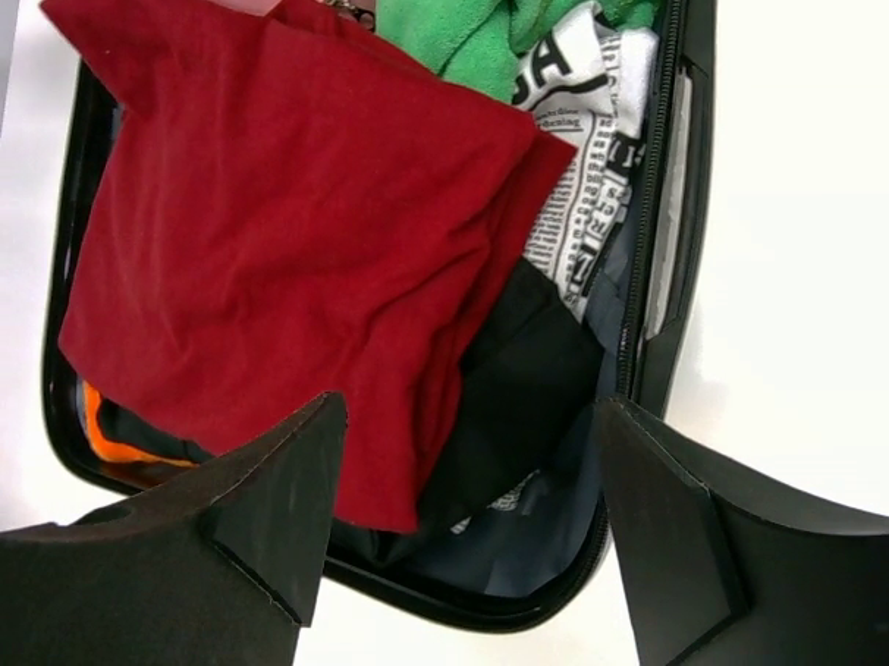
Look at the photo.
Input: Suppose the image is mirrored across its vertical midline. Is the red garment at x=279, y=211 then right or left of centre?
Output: right
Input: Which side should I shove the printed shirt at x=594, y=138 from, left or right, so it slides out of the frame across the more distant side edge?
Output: right
